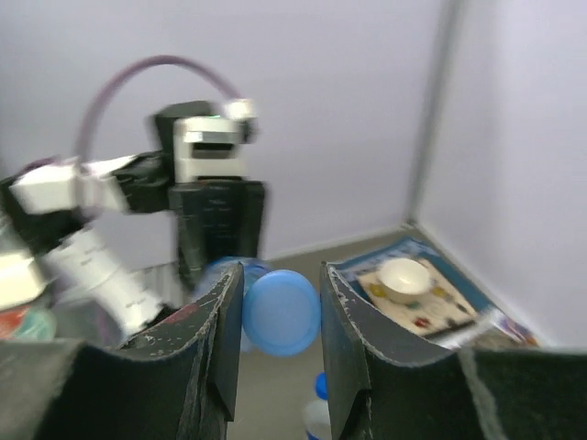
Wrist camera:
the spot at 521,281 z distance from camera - 80 centimetres
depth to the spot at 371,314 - 9 centimetres
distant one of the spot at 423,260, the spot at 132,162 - The spot at 423,260
